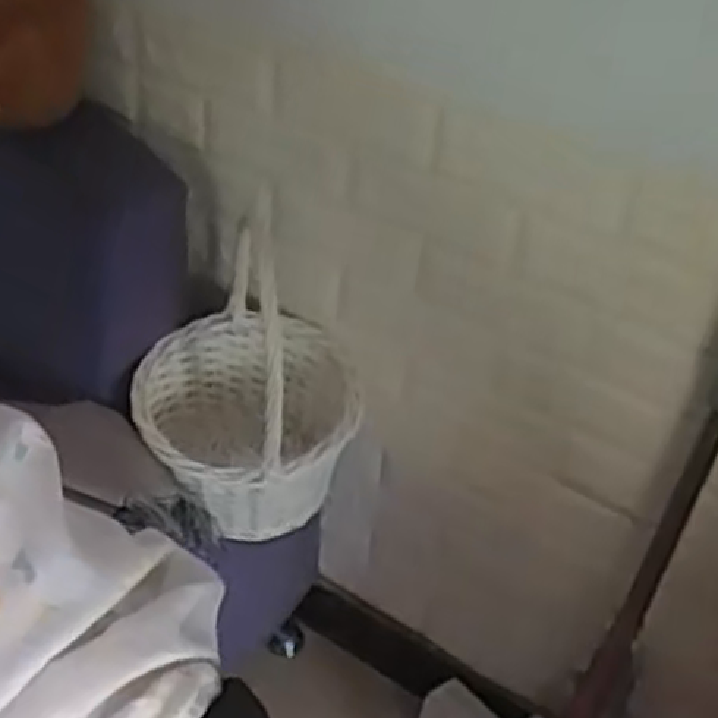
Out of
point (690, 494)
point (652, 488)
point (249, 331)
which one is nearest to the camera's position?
point (690, 494)

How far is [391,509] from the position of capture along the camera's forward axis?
1.344m

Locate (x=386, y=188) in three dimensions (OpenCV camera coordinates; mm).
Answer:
(26, -170, 1087)

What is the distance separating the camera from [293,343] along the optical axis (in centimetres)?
124.8

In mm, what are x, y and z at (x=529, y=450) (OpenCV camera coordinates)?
(182, 99, 1187)

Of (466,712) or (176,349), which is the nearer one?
(176,349)

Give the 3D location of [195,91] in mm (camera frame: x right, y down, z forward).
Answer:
(-173, -283, 1135)

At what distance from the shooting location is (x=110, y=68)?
47.96 inches

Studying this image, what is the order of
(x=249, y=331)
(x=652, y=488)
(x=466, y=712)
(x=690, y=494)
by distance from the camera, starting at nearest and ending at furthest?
(x=690, y=494), (x=652, y=488), (x=249, y=331), (x=466, y=712)

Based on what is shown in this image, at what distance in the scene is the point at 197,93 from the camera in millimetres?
1136

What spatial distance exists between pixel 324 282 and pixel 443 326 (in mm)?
143

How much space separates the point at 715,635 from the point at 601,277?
16.45 inches

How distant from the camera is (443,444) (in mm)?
1248

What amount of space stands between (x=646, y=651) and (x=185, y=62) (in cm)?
81.8

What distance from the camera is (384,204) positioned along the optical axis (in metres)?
1.105

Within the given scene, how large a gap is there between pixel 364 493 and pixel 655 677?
15.47 inches

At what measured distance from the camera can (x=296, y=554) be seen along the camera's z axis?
147.3cm

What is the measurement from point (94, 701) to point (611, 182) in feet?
2.436

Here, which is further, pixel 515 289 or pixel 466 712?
pixel 466 712

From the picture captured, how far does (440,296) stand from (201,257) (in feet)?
0.997

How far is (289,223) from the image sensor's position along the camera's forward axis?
1.187m

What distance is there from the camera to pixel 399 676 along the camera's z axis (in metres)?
1.472

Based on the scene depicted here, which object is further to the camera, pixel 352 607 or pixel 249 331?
pixel 352 607
